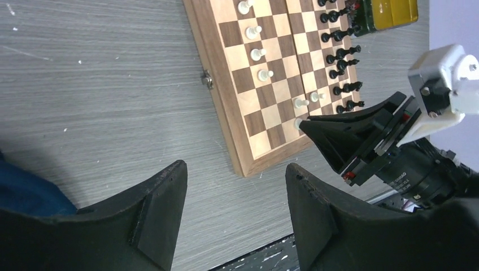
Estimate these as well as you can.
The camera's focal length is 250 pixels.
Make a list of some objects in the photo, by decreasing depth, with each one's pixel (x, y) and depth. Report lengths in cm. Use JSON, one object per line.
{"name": "black chess piece", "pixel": [346, 88], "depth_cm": 42.3}
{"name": "black chess piece", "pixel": [342, 64], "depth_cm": 42.0}
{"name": "black chess piece", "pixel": [356, 86], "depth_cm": 41.9}
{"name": "black chess piece", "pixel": [341, 53], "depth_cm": 41.8}
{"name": "black chess piece", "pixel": [338, 35], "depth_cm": 41.4}
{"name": "black chess piece", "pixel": [332, 16], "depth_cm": 40.3}
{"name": "wooden chessboard", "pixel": [268, 69], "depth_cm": 35.0}
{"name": "dark blue object", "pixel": [22, 191], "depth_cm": 20.7}

